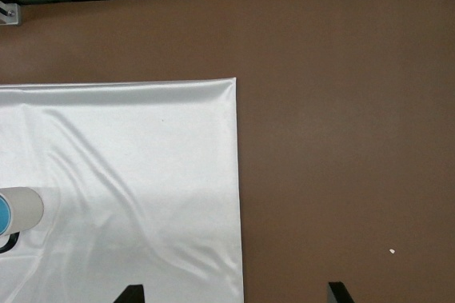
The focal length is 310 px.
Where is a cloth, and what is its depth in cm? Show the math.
Location: (130, 163)
Edges: (41, 222), (239, 222)
Size in pixels = 239 − 41 = 198 px
True size ≈ 40.4 cm
Distance = focal length × true size ÷ size in pixels = 310 × 40.4 ÷ 198 = 63.3 cm
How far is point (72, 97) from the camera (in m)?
0.61
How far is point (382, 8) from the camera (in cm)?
59.3
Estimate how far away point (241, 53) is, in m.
0.60
